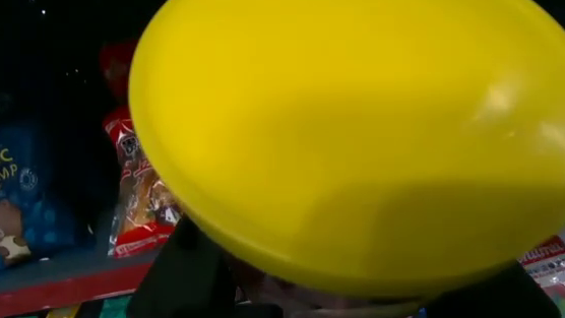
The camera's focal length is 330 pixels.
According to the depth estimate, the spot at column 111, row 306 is 935mm from the camera.
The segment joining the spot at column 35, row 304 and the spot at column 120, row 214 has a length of 200mm.
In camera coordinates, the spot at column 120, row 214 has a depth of 513mm.
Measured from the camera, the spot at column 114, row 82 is 608mm away.
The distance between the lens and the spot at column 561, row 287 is 582mm.
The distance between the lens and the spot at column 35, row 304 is 529mm.
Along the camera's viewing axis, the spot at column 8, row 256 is 545mm out.
